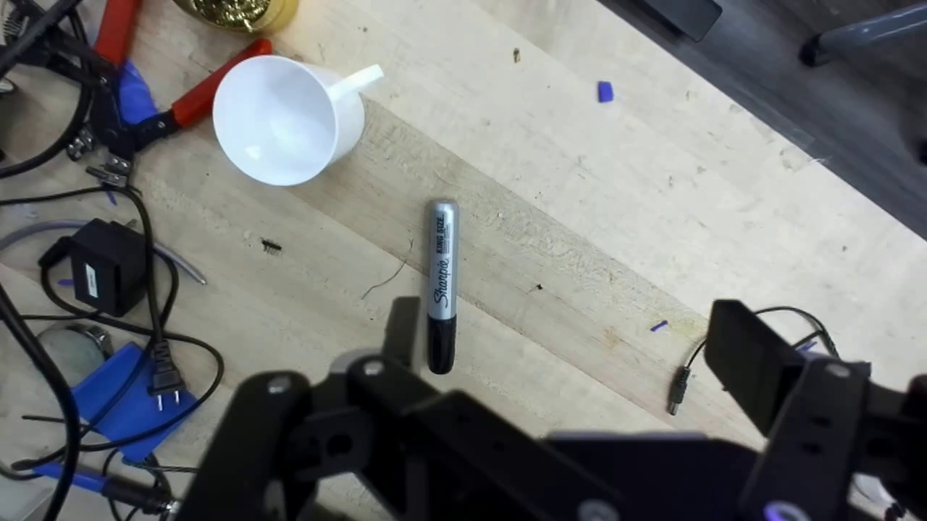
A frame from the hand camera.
Q: Quick one: depth of the marker near (x=442, y=282)? I need it in centimetres. Tell me briefly.
A: Roughly 39.5 centimetres.
Q: Where along the depth axis is the white mug near (x=286, y=119), counting from the camera? I need it in centimetres. Tell me briefly.
A: Close to 31.3 centimetres.
Q: Width of the white mug near (x=286, y=119) please. I need it in centimetres. Tell me briefly.
A: Best guess: 9.5 centimetres.
